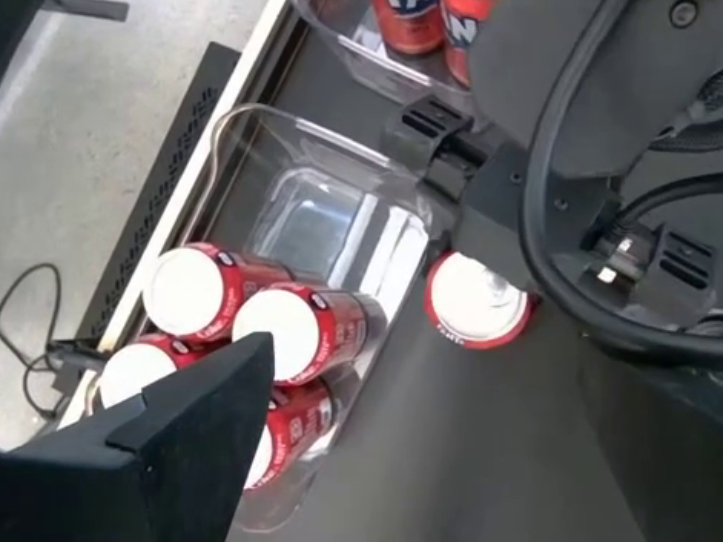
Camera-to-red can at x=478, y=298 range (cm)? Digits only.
28.6
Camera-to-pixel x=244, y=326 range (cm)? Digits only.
30.6
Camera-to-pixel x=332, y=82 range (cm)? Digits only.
44.8
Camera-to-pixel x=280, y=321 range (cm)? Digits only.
30.3
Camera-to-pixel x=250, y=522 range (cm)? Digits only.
43.5
